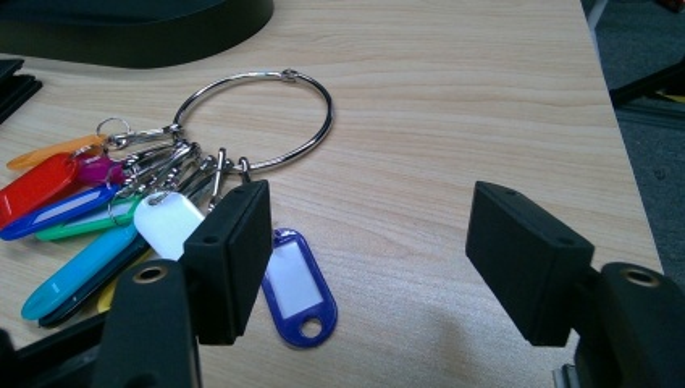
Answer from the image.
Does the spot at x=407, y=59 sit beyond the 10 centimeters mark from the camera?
yes
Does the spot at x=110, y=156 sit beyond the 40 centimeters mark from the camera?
no
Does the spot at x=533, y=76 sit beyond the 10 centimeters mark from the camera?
yes
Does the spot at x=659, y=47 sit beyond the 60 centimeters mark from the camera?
yes
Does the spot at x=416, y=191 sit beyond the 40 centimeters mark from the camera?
no
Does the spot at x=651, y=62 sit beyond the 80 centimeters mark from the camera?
yes
